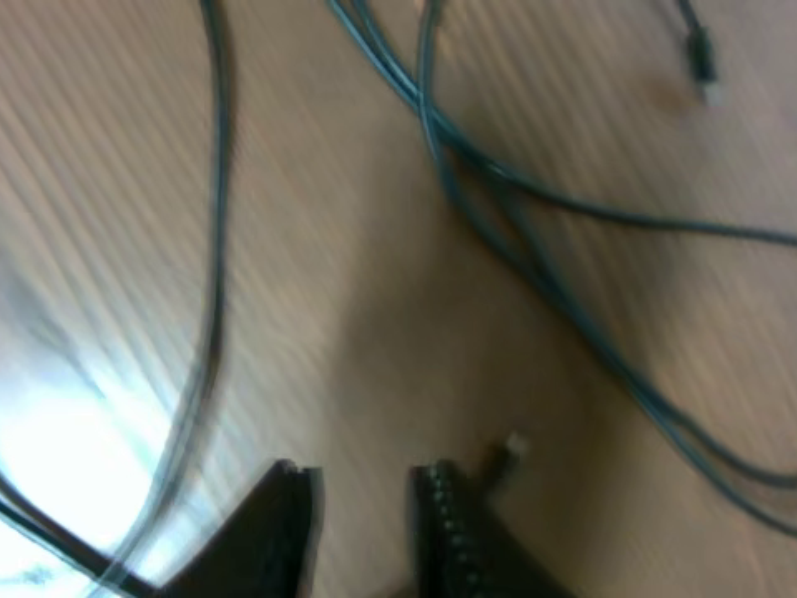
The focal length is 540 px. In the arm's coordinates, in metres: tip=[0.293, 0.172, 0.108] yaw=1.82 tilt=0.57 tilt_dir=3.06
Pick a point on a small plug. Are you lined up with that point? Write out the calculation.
Small plug: pixel (698, 42)
Spot straight below the gripper: (298, 410)
Offset right in the picture ≈ 0.186 m
Offset up in the picture ≈ 0.171 m
Picture right, in the arm's axes = (cos(yaw), sin(yaw)) = (cos(1.82), sin(1.82)) = (-0.247, 0.969)
Picture up, in the arm's axes = (-sin(yaw), cos(yaw)) = (-0.969, -0.247)
Move = offset right × picture right + offset up × picture up = 0.186 × (-0.247, 0.969) + 0.171 × (-0.969, -0.247) = (-0.212, 0.138) m
New position = tip + move = (0.293, 0.172) + (-0.212, 0.138) = (0.081, 0.310) m
Distance to move = √((-0.212)² + 0.138²) = 0.253 m
Lined up (within 0.02 m)? 0.253 ≥ 0.02, so no
